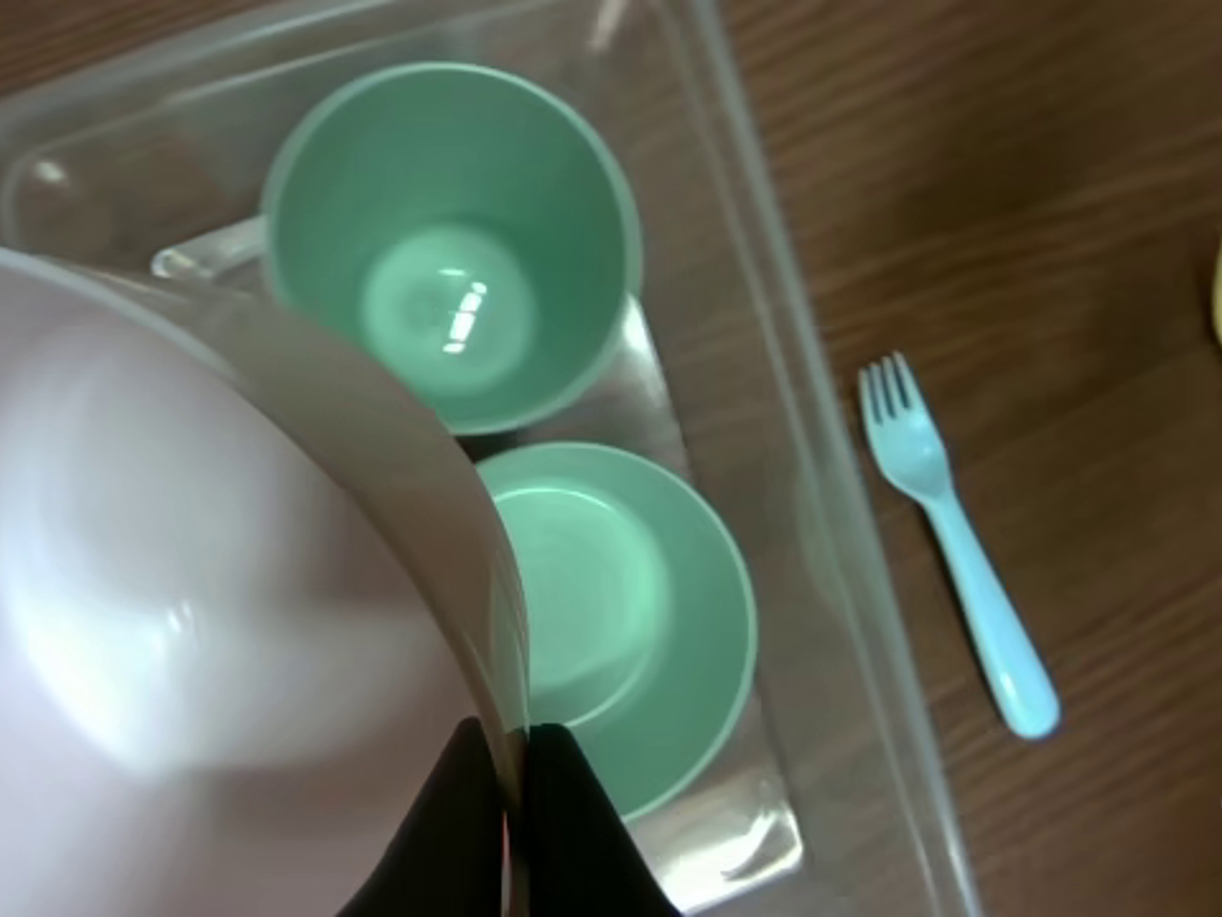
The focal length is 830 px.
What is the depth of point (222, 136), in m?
0.227
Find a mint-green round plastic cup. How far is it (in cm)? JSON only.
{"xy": [637, 597], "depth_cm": 29.6}
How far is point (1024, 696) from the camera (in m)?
0.311
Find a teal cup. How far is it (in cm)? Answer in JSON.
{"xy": [446, 194], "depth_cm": 23.2}
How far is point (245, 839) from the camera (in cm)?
14.0
